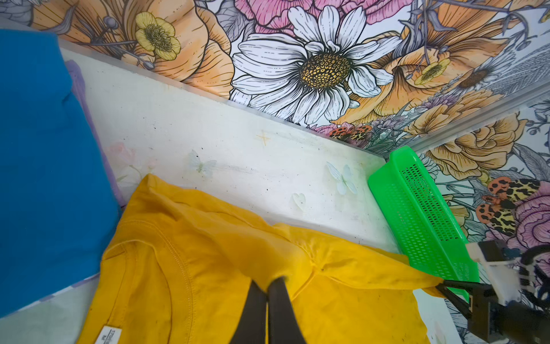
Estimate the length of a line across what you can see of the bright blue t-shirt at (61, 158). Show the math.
Physical span ≈ 19.6 cm
Endpoints: (61, 52), (61, 290)
Span in the image = 290 - 52 = 238 px
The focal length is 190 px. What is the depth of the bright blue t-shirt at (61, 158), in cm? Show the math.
Depth = focal length · physical span / span in the image = 190 · 19.6 / 238 = 15.6 cm
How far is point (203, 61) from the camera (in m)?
0.32
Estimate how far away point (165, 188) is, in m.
0.23
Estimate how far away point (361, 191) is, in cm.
53.0
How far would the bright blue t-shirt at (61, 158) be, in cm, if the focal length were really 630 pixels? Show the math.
Depth = focal length · physical span / span in the image = 630 · 19.6 / 238 = 51.9 cm
